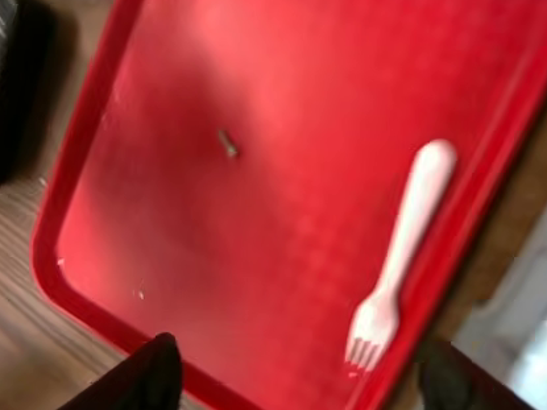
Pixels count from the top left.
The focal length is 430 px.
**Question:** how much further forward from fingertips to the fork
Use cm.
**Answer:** 16.3

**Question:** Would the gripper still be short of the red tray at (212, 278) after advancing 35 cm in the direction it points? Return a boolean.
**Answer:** False

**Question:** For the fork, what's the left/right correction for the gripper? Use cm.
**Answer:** right by 6.6

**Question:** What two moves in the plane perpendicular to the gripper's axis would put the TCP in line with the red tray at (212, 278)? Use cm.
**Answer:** left by 6.6, then down by 11.6

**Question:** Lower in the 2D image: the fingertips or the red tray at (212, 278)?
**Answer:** The fingertips

